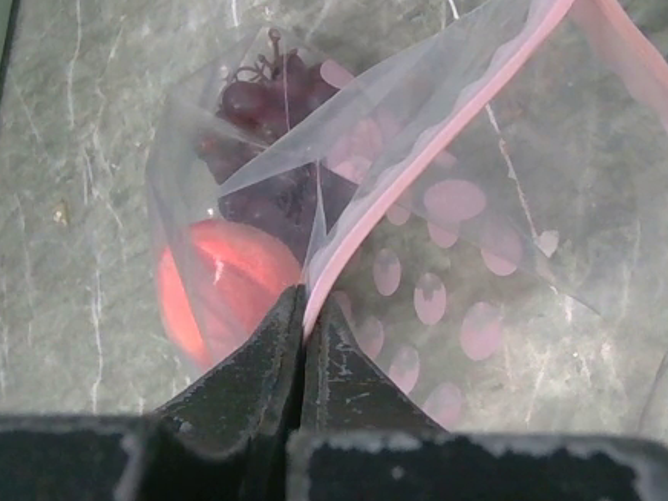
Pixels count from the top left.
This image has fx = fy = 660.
The surface at (454, 322) is at a depth of 15.1 inches.
Seen from the camera, the surface at (57, 189) lies at a depth of 19.1 inches.
From the camera's viewpoint, the farther of the surface at (85, 327) and the surface at (264, 112) is the surface at (85, 327).
Between the surface at (135, 106) and the surface at (85, 327), the distance is 6.8 inches.
The estimated depth of the surface at (135, 106) from the camera is 17.6 inches.
